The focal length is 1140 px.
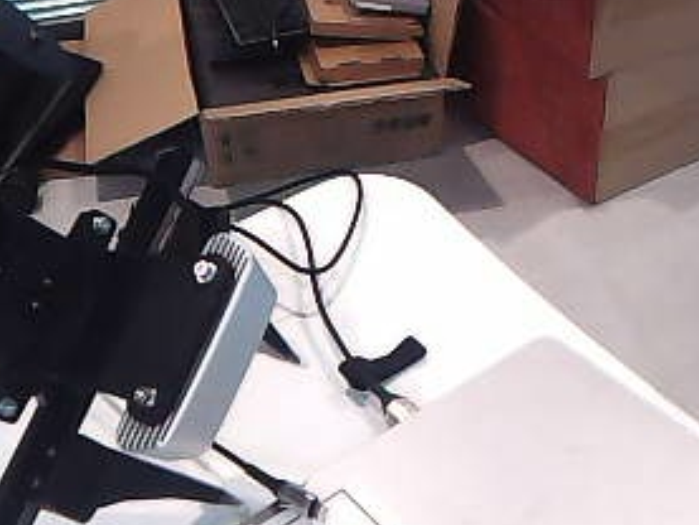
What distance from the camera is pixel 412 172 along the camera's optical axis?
1930 millimetres

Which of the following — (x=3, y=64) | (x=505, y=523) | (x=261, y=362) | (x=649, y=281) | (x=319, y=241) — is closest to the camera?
(x=3, y=64)

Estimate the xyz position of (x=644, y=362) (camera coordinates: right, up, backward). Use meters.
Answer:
(0.397, -0.134, -1.546)

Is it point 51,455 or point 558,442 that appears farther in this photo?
point 558,442

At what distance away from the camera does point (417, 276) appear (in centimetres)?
64.1

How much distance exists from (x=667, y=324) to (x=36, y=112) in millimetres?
1338

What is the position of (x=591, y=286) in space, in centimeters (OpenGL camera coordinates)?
(35.3, -3.5, -167.5)

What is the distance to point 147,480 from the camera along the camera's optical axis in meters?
0.443

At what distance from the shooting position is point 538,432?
20.40 inches

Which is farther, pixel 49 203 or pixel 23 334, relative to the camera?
pixel 49 203

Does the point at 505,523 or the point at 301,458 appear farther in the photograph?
the point at 301,458

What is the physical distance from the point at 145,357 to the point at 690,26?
1498 millimetres

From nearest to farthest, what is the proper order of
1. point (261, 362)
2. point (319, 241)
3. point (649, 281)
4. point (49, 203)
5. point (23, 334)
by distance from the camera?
point (23, 334) → point (261, 362) → point (319, 241) → point (649, 281) → point (49, 203)

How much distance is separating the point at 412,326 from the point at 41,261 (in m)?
0.242

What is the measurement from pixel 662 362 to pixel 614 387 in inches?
41.48

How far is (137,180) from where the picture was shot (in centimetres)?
190.4

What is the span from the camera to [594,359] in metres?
0.575

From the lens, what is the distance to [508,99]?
191.7cm

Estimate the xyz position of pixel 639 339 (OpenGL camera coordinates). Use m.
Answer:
(0.399, -0.106, -1.582)

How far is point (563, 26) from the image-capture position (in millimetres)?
1683

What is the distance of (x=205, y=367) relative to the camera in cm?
36.4

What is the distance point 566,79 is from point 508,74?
0.516ft

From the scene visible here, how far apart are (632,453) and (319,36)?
58.97 inches
